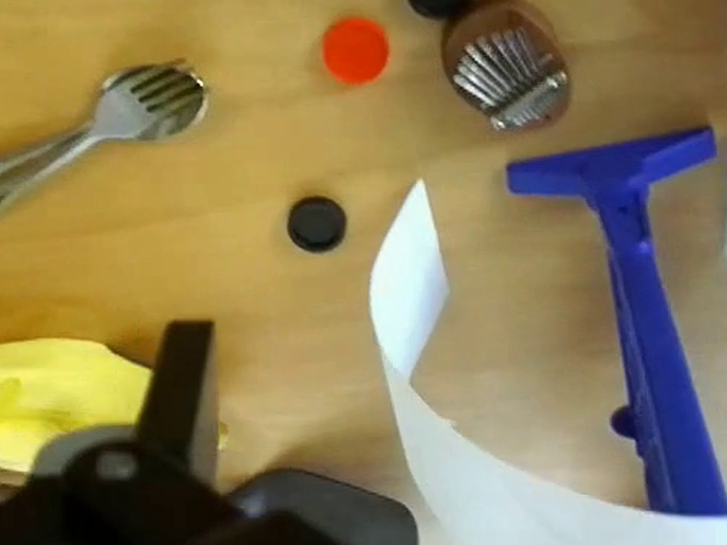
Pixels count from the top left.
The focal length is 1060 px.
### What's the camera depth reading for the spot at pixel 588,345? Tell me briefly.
Its depth is about 23.8 inches.

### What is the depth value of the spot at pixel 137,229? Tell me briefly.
Maybe 22.8 inches.

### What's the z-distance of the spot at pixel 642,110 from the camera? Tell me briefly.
Depth: 20.6 inches.

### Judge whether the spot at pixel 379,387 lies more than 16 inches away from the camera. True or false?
True

